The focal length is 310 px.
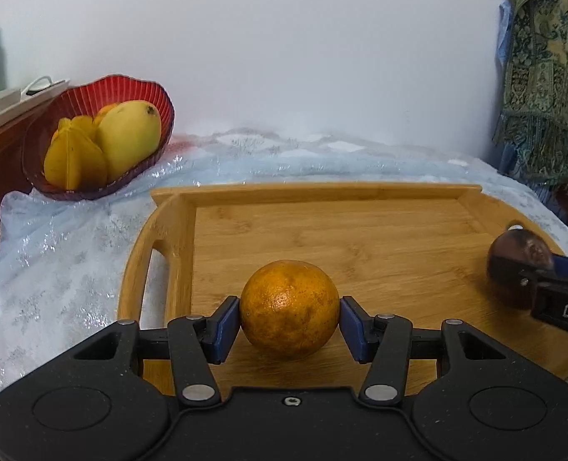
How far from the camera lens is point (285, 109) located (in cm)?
56.3

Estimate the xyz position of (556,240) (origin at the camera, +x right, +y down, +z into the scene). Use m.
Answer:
(0.383, 0.015, 0.313)

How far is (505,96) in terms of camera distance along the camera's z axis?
1.725 ft

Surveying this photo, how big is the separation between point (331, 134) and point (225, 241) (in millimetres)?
431

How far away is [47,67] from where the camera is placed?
0.422 m

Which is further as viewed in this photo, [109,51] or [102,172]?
[109,51]

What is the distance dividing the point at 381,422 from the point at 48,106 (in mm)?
508

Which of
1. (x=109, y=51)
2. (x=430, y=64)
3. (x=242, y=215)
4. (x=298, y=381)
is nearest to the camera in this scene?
(x=298, y=381)

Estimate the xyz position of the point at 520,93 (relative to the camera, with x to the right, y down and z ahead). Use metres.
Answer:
(0.526, -0.306, 0.494)

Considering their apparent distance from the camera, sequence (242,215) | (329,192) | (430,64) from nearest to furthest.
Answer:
(242,215), (329,192), (430,64)

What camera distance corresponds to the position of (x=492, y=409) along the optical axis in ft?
0.151

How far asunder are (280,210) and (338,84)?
38.0cm

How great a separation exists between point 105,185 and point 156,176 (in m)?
0.065

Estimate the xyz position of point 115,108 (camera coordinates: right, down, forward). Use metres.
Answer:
(-0.189, -0.135, 0.293)

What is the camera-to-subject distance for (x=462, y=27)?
0.473m

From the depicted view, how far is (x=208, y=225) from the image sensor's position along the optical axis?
10.27 inches

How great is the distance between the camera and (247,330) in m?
0.135

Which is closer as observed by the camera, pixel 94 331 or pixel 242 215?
pixel 94 331

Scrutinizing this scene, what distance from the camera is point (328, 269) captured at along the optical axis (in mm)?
229

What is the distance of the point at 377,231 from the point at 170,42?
0.479 meters

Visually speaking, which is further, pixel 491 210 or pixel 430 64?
pixel 430 64

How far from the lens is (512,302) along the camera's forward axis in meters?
0.183

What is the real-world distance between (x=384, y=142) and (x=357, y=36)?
23.5 cm
